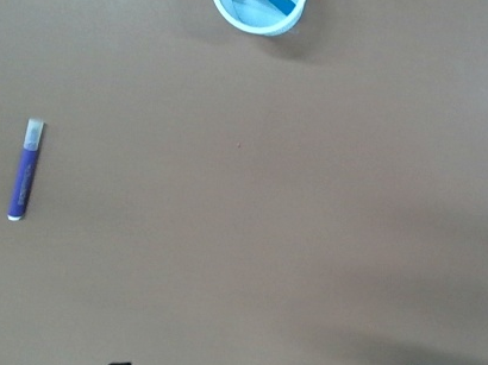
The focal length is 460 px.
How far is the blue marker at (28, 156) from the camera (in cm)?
58.1
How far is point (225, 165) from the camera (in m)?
0.56
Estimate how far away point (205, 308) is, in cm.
61.8
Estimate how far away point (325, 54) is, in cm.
52.4
